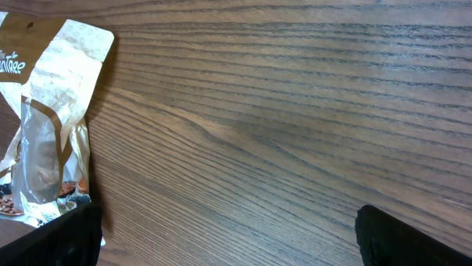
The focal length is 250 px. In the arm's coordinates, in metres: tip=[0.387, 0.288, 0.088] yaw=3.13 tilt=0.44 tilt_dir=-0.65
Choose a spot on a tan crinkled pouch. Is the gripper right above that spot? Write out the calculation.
Tan crinkled pouch: at (48, 52)
Where the gripper would land: (282, 152)
Error right in the image ≈ -0.186 m
Error up in the image ≈ 0.072 m
Image right, in the arm's axes = (cos(yaw), sin(yaw)) = (cos(3.13), sin(3.13)) = (-1.000, 0.012)
Image up, in the arm's axes = (-sin(yaw), cos(yaw)) = (-0.012, -1.000)
Move = error right · image right + error up · image up = -0.186 · (-1.000, 0.012) + 0.072 · (-0.012, -1.000) = (0.185, -0.074) m
New position = tip + move = (0.387, 0.288) + (0.185, -0.074) = (0.572, 0.214) m
Length of the move = √(0.185² + (-0.074)²) = 0.199 m
Lined up (within 0.02 m)? 0.199 ≥ 0.02, so no
